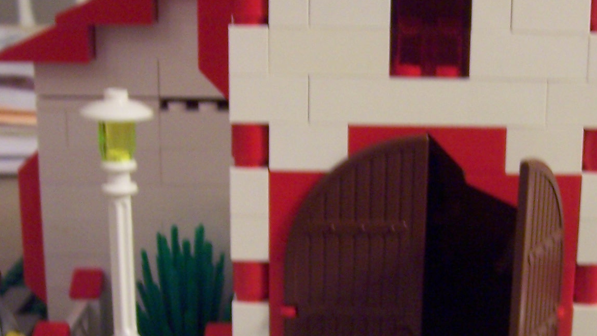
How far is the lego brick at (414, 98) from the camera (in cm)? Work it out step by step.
Edges: (309, 100), (546, 103)
Actual size ≈ 4.9 cm
Apparent size = √((546 - 309)² + (103 - 100)²) = 237 px
Focal length ≈ 1170 px
Distance from the camera = focal length × actual size / apparent size = 1170 × 4.9 / 237 = 24.2 cm
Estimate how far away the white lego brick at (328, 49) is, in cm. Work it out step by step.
Edges: (268, 52), (389, 52)
Actual size ≈ 2.4 cm
Apparent size = 389 - 268 = 121 px
Distance from the camera = focal length × actual size / apparent size = 1170 × 2.4 / 121 = 23.2 cm
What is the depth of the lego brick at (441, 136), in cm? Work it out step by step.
Edges: (348, 140), (505, 151)
Actual size ≈ 3.3 cm
Apparent size = √((505 - 348)² + (151 - 140)²) = 157 px
Distance from the camera = focal length × actual size / apparent size = 1170 × 3.3 / 157 = 24.6 cm
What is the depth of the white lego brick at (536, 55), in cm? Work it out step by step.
Edges: (470, 53), (587, 56)
Actual size ≈ 2.4 cm
Apparent size = √((587 - 470)² + (56 - 53)²) = 117 px
Distance from the camera = focal length × actual size / apparent size = 1170 × 2.4 / 117 = 24.0 cm
